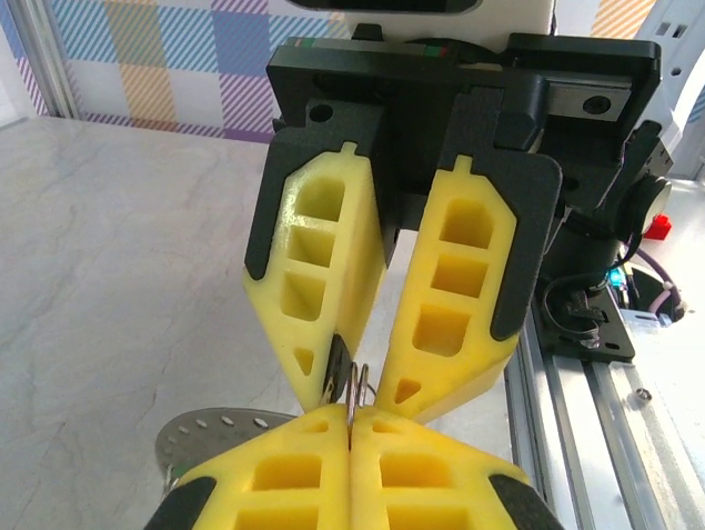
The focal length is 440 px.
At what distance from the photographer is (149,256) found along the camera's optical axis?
0.414 m

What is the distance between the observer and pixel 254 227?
0.347 ft

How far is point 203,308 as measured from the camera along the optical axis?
361 millimetres

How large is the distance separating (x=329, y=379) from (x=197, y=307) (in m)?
0.292

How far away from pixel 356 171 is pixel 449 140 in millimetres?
22

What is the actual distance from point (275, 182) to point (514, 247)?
5.7 centimetres

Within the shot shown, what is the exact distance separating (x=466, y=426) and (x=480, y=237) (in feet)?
0.732

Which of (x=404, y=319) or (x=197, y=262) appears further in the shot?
(x=197, y=262)

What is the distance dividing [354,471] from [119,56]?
826 mm

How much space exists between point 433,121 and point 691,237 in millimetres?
531

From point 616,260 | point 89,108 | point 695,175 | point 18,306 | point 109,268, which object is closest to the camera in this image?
point 18,306

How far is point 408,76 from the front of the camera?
105 millimetres

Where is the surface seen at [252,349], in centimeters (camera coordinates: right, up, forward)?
(-7.6, -6.4, 32.9)

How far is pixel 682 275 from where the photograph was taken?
1.437 ft

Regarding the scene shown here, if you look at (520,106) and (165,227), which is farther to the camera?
(165,227)

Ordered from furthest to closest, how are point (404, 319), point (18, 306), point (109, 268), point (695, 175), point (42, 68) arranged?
1. point (42, 68)
2. point (695, 175)
3. point (109, 268)
4. point (18, 306)
5. point (404, 319)

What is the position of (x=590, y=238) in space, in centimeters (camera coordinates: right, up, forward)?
(19.0, 2.1, 34.9)

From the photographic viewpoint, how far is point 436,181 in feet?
0.318

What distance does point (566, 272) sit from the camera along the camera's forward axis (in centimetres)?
37.2

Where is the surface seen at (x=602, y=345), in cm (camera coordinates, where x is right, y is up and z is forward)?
(19.5, -6.2, 34.0)

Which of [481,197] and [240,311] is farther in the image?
[240,311]

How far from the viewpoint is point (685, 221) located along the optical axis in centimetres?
52.7

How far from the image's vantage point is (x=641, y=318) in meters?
0.383
